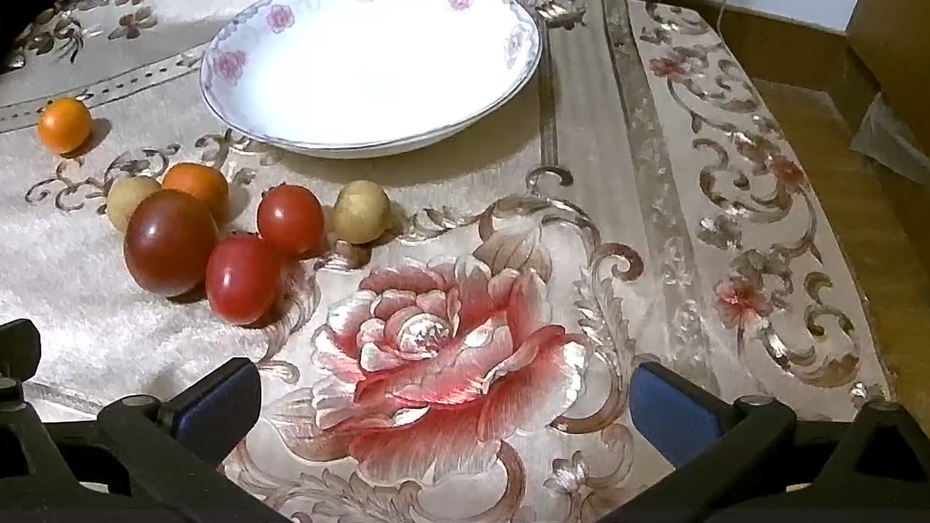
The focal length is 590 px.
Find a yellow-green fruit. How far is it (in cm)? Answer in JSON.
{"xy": [126, 192], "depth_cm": 23.9}
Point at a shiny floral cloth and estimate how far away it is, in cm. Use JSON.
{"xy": [632, 211], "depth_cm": 25.8}
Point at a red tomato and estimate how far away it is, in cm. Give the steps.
Location: (245, 268)
Endpoints: (243, 234), (243, 325)
Apparent span = 325 - 234 = 91 px
Actual span ≈ 3.5 cm
Distance from the camera = focal length · actual span / apparent span = 590 · 3.5 / 91 = 22.7 cm
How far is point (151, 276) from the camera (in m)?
0.209
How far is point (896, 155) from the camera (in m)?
0.634
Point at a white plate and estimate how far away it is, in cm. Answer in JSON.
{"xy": [350, 64], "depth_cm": 32.9}
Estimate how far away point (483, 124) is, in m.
0.300
